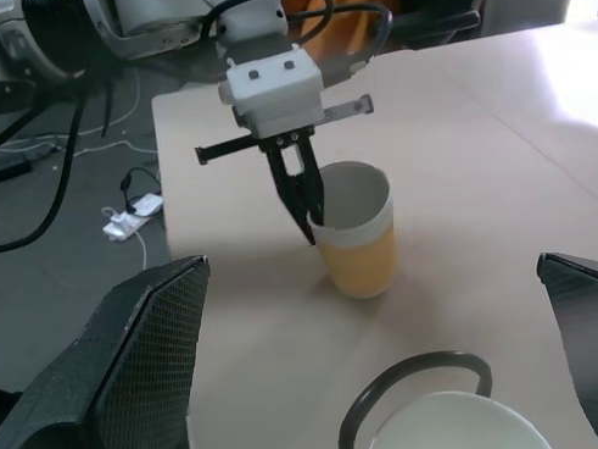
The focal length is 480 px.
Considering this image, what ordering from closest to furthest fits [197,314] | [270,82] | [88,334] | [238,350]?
[88,334]
[197,314]
[270,82]
[238,350]

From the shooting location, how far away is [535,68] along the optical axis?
64.0 centimetres

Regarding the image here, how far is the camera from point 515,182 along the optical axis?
45.8 centimetres

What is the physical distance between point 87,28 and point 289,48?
0.127 metres

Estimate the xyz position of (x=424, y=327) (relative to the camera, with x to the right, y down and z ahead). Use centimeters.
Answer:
(9.0, 7.4, 33.9)

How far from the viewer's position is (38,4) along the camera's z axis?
30.2 centimetres

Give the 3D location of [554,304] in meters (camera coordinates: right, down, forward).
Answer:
(0.051, 0.016, 0.092)

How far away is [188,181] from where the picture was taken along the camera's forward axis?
51.7 cm

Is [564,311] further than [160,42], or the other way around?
[160,42]

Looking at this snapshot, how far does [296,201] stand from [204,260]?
22.6 cm

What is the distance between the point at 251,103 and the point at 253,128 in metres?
0.019

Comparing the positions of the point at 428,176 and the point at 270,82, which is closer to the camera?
the point at 270,82

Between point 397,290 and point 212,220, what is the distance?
7.52 inches

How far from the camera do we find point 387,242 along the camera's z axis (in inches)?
13.50

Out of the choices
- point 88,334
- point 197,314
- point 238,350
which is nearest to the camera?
point 88,334

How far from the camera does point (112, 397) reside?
63 millimetres

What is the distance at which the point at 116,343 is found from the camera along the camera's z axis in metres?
0.067

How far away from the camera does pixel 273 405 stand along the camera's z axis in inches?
12.33

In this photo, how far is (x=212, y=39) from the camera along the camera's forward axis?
12.29 inches

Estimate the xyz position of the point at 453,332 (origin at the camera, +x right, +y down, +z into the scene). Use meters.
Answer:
(0.110, 0.076, 0.333)

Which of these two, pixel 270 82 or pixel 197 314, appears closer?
pixel 197 314

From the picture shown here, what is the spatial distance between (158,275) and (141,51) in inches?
10.53
